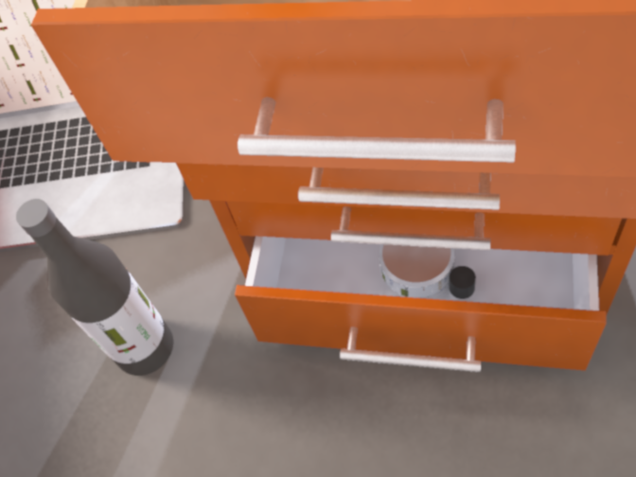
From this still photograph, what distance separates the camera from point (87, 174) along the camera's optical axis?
41.37 inches

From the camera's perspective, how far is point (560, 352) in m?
0.779

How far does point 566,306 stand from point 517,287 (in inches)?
2.19

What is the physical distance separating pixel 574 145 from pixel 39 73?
0.884 m

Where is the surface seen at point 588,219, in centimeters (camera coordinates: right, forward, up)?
(23.5, 67.2, 1.7)

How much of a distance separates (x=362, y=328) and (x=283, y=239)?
184 millimetres

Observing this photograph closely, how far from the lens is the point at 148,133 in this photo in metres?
0.459

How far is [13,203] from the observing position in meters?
1.044

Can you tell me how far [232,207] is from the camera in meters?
0.740

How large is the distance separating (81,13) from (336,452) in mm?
571

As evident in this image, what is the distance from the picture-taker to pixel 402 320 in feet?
2.519

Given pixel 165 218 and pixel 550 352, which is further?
pixel 165 218

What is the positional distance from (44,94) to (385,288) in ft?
1.970

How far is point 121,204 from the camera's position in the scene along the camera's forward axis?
101.6cm

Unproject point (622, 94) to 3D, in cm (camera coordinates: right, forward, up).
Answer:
(14.8, 37.7, 7.0)

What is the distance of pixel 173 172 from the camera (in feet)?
3.386

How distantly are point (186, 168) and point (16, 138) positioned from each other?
617 mm

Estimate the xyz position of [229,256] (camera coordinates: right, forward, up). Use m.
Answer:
(-0.113, 0.964, -0.022)

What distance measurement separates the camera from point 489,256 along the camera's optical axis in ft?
2.927
